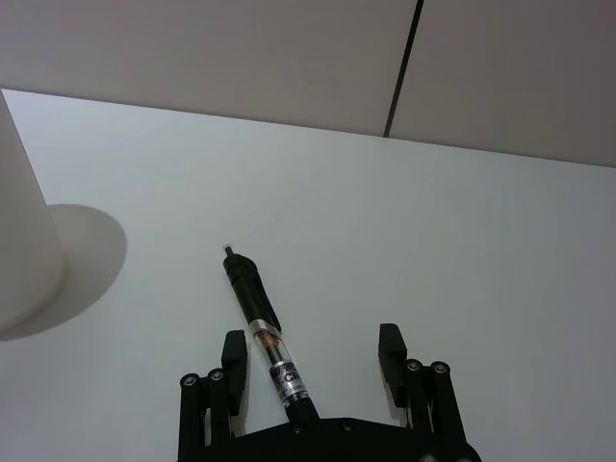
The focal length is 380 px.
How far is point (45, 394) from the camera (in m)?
0.169
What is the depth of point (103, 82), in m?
0.327
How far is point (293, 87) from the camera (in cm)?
31.3
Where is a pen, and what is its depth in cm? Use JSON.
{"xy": [241, 269], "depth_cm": 21.1}
